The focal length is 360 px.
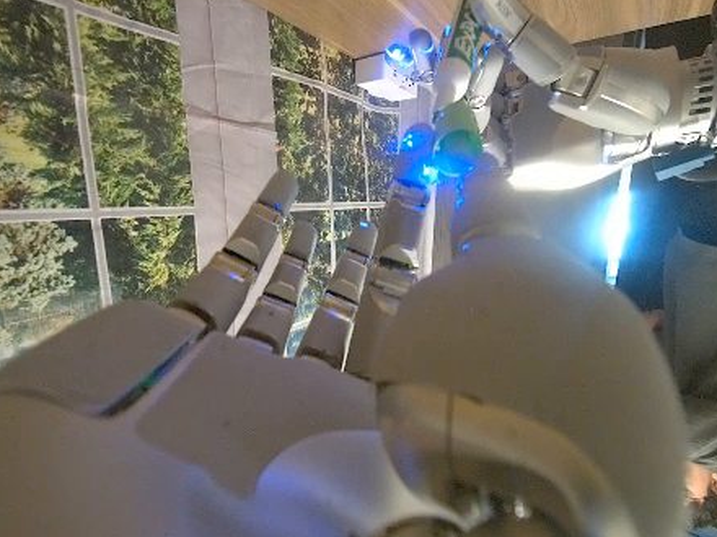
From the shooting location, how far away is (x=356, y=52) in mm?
712

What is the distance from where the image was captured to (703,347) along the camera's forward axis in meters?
1.37

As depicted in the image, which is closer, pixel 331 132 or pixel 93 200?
pixel 93 200

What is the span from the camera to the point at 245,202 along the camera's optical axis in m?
0.56

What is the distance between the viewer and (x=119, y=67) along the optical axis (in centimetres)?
41.0

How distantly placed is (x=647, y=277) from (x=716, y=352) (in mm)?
345

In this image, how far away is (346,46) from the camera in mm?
684

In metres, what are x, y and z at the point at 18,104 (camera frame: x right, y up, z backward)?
(-0.335, 0.149, -0.345)

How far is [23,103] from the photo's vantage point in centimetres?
34.7

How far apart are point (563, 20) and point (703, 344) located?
53.41 inches

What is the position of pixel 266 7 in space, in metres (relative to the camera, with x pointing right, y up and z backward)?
(-0.142, 0.369, -0.556)

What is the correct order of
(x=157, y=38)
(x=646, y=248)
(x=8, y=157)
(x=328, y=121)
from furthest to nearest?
(x=646, y=248), (x=328, y=121), (x=157, y=38), (x=8, y=157)

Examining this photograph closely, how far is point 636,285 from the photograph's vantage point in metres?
1.62

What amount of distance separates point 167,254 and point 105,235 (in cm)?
7.5

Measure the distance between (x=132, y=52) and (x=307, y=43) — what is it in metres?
0.30

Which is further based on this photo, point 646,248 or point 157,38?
point 646,248

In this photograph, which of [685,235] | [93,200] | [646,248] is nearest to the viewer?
[93,200]

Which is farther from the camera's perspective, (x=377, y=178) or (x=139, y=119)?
(x=377, y=178)

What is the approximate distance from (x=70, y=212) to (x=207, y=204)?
0.16m

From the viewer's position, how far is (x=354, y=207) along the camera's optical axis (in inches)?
30.67

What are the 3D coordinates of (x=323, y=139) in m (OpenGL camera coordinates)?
(-0.068, 0.225, -0.687)

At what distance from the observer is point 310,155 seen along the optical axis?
0.66 meters

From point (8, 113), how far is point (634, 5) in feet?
2.57
